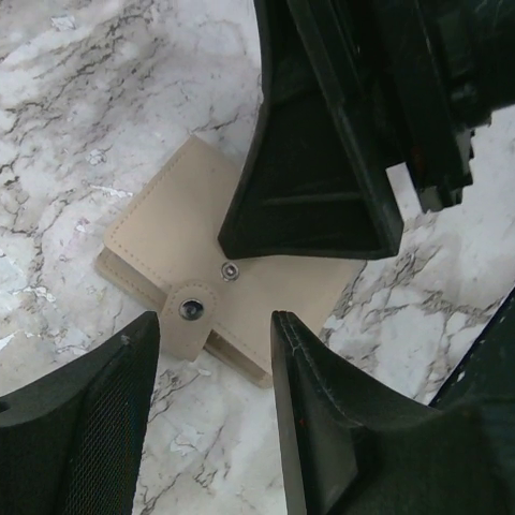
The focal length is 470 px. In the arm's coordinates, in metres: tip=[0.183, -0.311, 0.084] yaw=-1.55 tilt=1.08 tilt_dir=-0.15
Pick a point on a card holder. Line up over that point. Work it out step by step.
Card holder: pixel (215, 295)
Going straight down, the gripper lands at: (179, 327)
Gap right in the picture ≈ 0.015 m
Gap up in the picture ≈ 0.015 m
Picture right, in the arm's axes = (cos(yaw), sin(yaw)) = (cos(-1.55), sin(-1.55)) = (0.021, -1.000)
Picture up, in the arm's axes = (-sin(yaw), cos(yaw)) = (1.000, 0.021)
Move = gap right × picture right + gap up × picture up = 0.015 × (0.021, -1.000) + 0.015 × (1.000, 0.021) = (0.015, -0.015) m
Target = tip + move = (0.183, -0.311) + (0.015, -0.015) = (0.198, -0.326) m
Length of the move = √(0.015² + (-0.015)²) = 0.021 m
Lined up before moving (within 0.02 m)? 0.021 ≥ 0.02, so no
